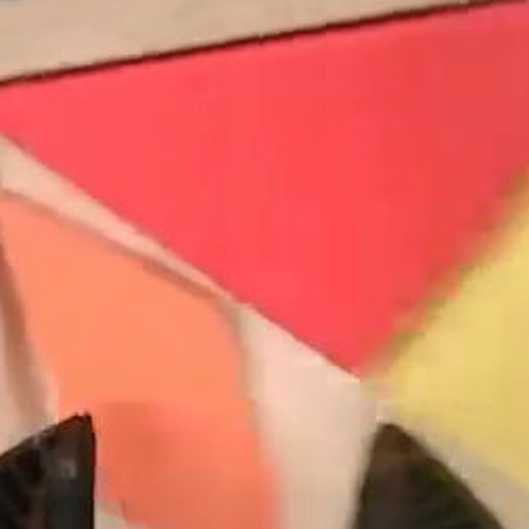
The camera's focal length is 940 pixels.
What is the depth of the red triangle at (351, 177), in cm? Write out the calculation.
True size: about 4.7 cm
Endpoints: (326, 27), (381, 348)
Apparent size = sqrt((381 - 326)^2 + (348 - 27)^2) = 326 px
Depth = focal length * true size / apparent size = 940 * 4.7 / 326 = 13.6 cm
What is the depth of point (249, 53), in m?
0.12
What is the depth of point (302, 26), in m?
0.12
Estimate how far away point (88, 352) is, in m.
0.14
